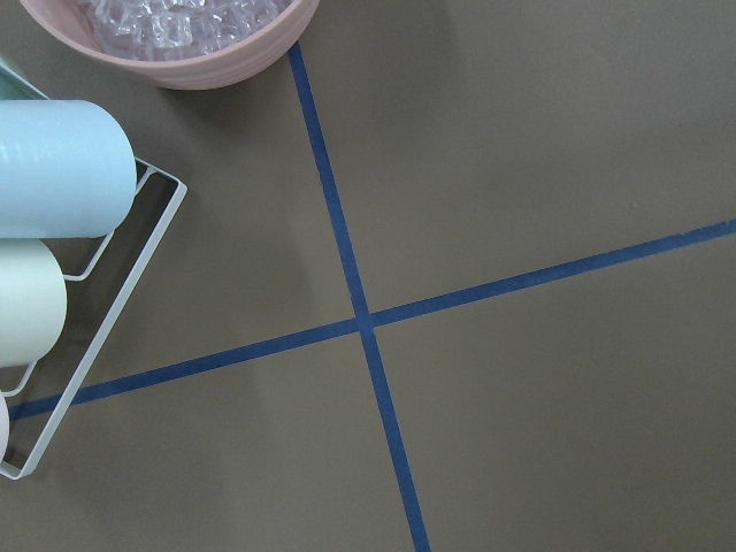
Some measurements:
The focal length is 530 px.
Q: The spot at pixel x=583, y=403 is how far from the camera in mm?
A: Roughly 365 mm
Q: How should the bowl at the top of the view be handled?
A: It should be kept level and moved slowly so that its contents do not spill.
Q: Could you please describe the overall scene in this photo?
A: The photo shows a brown-grey surface divided by two crossing blue lines. On the left, smooth rounded items in pale blue and white lie on their sides in a white wire rack. At the top, a pink bowl holds small clear pieces.
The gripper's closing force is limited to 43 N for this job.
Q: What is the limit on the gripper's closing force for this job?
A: 43 N
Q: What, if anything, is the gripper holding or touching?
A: No gripper is visible in the photo, and nothing is seen being held.
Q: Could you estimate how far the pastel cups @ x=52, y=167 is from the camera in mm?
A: Roughly 252 mm
